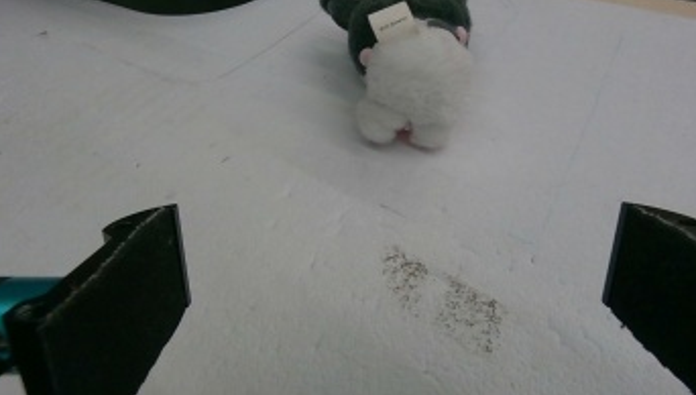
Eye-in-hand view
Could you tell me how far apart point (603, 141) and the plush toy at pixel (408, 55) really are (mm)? Looks like 113 mm.
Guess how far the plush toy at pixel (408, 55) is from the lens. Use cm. Estimated at 19.0 cm.
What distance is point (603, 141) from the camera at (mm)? It's roughly 223 mm from the lens.
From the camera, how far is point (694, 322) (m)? Point (694, 322) sits about 0.074 m away.
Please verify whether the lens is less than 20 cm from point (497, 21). No
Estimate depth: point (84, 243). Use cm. Maybe 18.9 cm.
